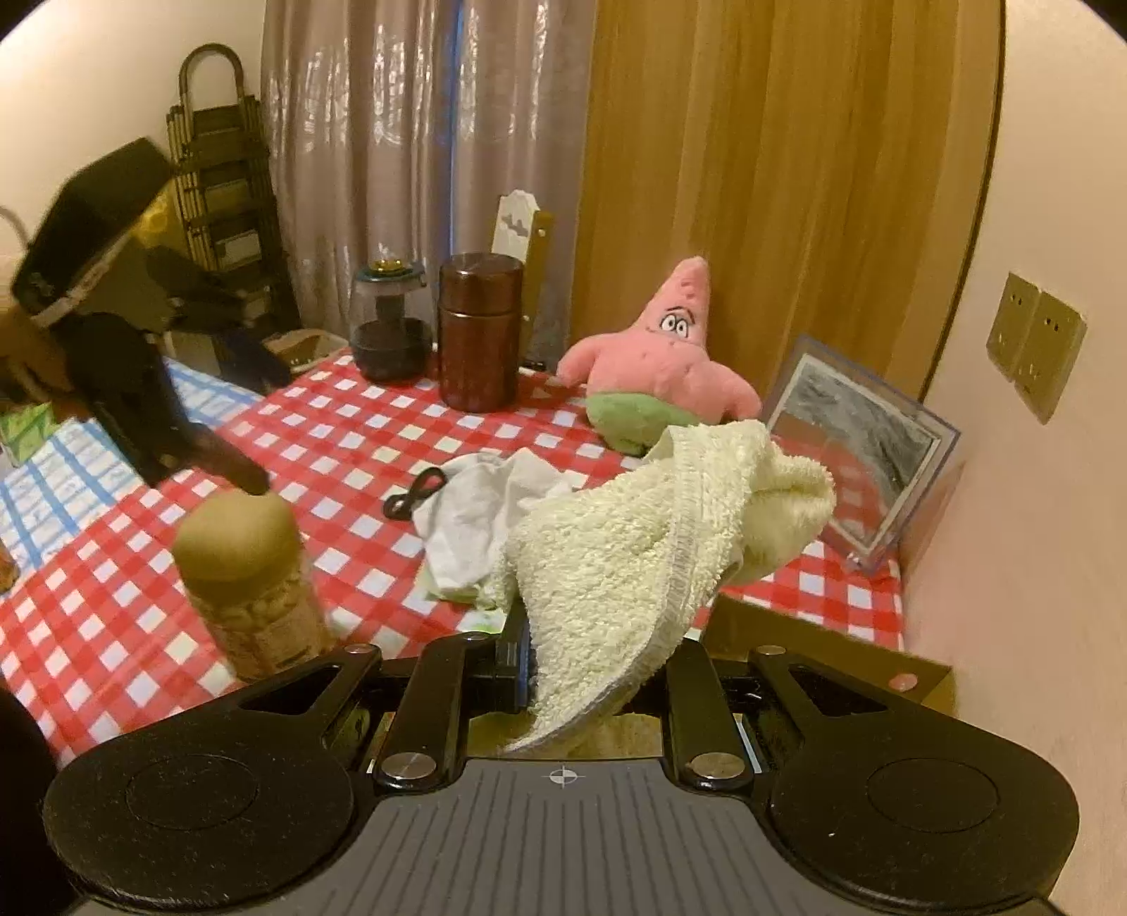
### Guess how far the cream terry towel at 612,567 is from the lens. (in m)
The depth is 0.101m.

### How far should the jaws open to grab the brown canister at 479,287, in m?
0.105m

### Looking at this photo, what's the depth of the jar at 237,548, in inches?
Its depth is about 11.3in.

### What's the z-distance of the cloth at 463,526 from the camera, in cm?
It's about 43.8cm away.

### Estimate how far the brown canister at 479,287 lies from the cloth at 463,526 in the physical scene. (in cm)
approx 31.5cm

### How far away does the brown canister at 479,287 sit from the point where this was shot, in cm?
I'd estimate 59.6cm.

